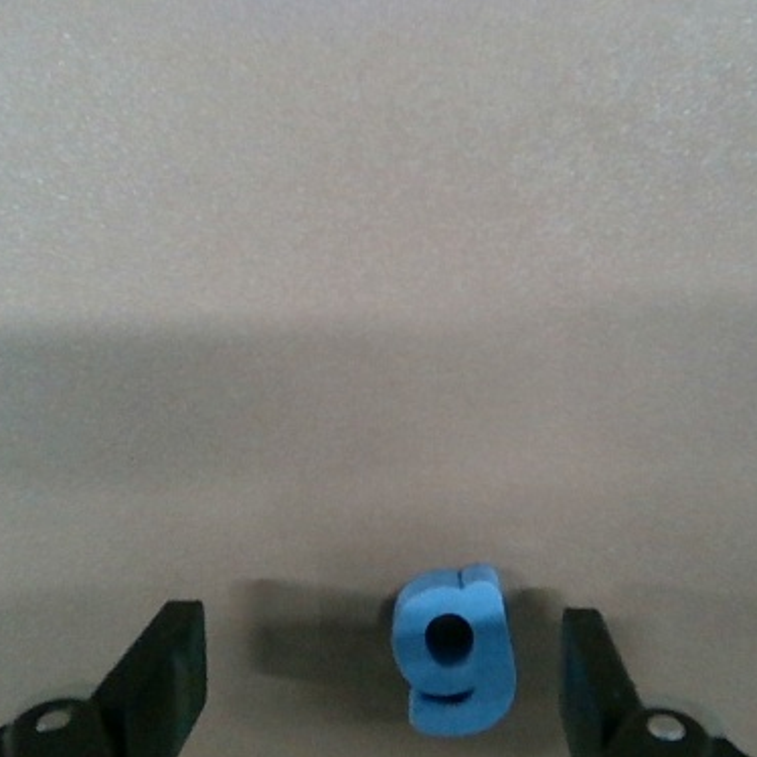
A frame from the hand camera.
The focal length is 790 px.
Work out how long the small blue foam letter at (454,656) is. [metres] Digits only.
0.034
Wider than 0.013 m? I mean the small blue foam letter at (454,656). Answer yes or no.
yes
distance camera the small blue foam letter at (454,656)
[metres] Digits only.
0.162
